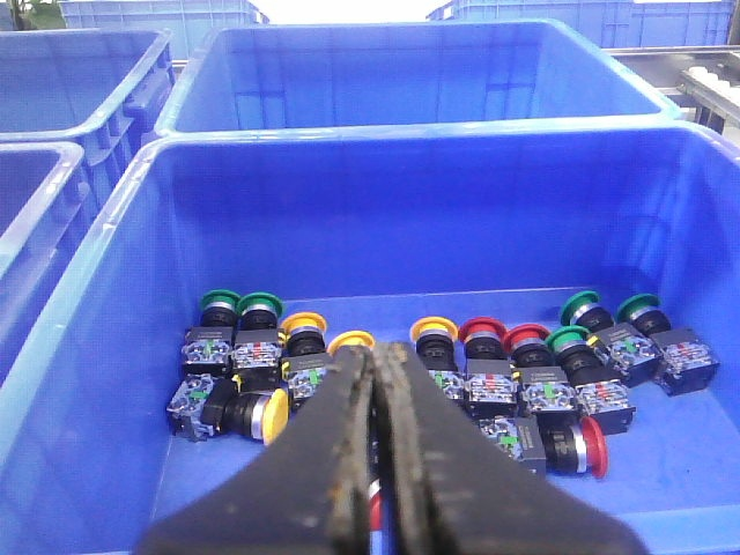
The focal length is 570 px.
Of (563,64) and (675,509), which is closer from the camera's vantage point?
(675,509)

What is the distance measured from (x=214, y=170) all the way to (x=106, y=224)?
115 mm

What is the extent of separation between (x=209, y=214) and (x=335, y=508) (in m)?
0.406

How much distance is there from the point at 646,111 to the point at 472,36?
277 mm

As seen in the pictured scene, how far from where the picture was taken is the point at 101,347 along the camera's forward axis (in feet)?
0.962

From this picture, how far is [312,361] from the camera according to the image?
41.5 cm

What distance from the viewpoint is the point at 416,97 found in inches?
29.24

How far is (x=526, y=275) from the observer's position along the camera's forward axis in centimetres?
51.5

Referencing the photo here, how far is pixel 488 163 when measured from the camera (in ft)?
1.468

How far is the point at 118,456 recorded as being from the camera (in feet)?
1.003

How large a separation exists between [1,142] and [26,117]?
0.313 meters

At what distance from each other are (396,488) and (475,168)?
0.389m

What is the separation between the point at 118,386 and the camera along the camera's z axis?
311 mm

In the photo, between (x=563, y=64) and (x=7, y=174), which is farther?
(x=563, y=64)

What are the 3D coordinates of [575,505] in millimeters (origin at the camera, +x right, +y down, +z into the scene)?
(23, 29, 65)

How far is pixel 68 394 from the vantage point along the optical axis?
0.257 m

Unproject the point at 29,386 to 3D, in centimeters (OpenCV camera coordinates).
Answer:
(-13.9, 5.5, 23.3)

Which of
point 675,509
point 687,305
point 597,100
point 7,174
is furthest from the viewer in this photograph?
point 597,100

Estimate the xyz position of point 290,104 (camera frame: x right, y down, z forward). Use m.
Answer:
(-0.102, -0.187, 0.722)

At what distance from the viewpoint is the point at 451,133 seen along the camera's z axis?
43.1 centimetres

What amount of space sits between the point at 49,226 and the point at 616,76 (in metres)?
0.500

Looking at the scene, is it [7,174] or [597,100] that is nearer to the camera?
[7,174]

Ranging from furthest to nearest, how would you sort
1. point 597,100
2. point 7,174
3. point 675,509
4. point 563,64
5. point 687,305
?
1. point 563,64
2. point 597,100
3. point 687,305
4. point 7,174
5. point 675,509
